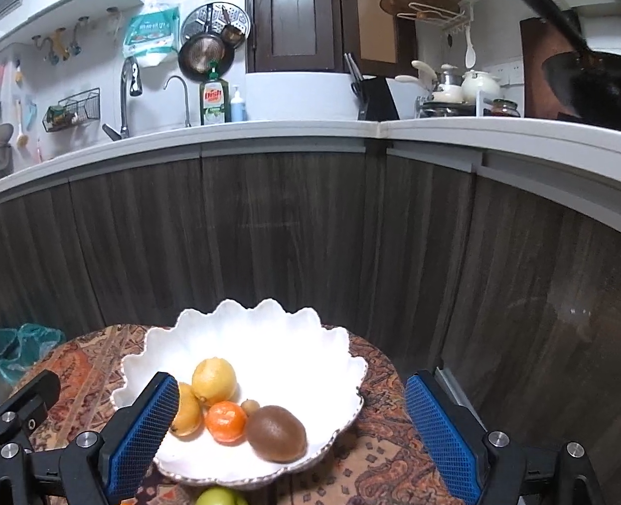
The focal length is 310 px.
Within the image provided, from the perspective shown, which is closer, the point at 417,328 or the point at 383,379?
the point at 383,379

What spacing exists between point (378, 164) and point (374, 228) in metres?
0.168

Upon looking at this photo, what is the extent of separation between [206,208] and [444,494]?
29.02 inches

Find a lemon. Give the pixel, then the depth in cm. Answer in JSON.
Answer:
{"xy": [214, 381], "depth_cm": 30.8}

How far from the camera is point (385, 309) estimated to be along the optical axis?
0.761 m

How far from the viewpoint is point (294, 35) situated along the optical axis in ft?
3.646

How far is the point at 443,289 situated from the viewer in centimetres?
47.4

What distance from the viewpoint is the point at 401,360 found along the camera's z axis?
64.7cm

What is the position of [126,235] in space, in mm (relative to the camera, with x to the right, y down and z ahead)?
(-491, -57, 727)

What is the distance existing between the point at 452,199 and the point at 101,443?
0.488 metres

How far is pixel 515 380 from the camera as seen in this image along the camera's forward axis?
0.951 ft

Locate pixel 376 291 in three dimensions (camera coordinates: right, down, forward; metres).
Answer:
(0.183, 0.105, 0.842)

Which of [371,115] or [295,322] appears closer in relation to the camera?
[295,322]

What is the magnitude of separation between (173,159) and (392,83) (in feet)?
3.014

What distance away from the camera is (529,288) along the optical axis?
0.923 feet

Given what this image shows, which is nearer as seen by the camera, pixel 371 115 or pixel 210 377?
pixel 210 377

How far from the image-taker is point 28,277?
713 millimetres

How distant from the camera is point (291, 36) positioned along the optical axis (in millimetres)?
1113
